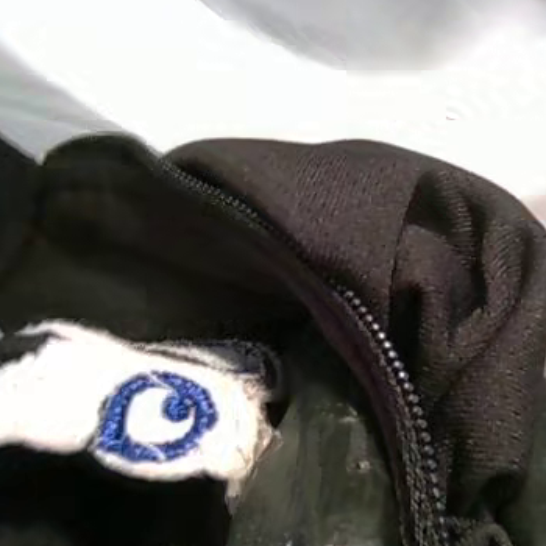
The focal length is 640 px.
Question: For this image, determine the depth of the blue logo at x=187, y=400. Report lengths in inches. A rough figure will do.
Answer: approx. 3 inches

